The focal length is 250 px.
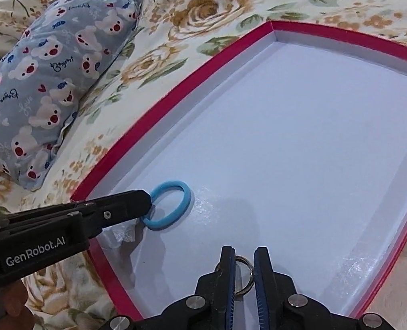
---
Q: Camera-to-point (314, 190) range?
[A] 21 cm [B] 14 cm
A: B
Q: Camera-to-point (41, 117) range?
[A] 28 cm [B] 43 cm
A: B
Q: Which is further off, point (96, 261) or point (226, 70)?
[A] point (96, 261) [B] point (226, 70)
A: B
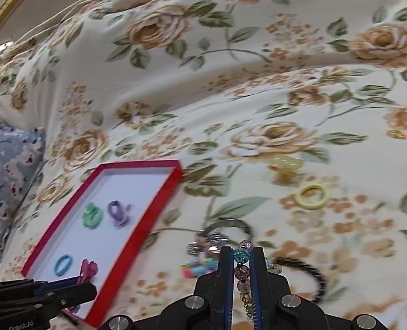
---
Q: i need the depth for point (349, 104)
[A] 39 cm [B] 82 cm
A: A
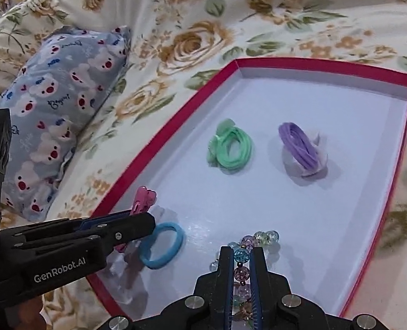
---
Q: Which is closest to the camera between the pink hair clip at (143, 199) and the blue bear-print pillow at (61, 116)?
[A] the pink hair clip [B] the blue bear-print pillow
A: A
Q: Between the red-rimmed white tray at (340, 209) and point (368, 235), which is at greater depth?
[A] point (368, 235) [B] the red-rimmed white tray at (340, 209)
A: B
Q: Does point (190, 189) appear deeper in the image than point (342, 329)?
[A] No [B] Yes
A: B
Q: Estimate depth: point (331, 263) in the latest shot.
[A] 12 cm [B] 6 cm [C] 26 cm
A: A
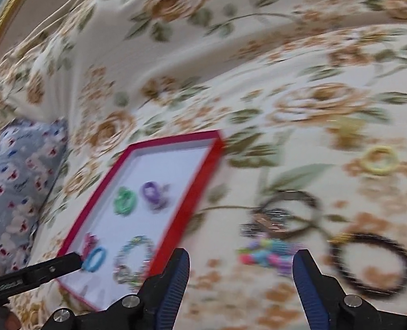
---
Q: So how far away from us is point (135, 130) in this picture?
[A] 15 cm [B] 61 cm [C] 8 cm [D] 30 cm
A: B
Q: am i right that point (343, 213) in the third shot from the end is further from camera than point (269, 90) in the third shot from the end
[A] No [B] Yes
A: A
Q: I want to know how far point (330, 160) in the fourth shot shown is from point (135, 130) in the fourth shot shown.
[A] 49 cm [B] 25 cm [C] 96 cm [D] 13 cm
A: A
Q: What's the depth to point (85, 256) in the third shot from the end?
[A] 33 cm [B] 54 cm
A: A
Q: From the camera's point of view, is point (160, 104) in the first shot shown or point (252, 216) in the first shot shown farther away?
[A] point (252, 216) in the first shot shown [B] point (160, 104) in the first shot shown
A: B
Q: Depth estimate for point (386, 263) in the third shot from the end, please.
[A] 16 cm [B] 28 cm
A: A
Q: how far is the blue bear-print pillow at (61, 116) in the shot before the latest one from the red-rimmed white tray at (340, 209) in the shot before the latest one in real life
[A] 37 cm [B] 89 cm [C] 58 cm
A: C
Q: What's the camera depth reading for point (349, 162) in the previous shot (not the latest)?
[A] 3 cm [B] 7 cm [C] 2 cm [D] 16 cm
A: D
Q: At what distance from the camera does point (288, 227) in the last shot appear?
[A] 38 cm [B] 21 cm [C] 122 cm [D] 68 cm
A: B
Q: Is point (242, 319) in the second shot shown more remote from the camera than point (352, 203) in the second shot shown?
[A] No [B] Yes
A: A
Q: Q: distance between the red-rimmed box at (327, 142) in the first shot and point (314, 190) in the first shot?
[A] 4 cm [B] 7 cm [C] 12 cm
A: A
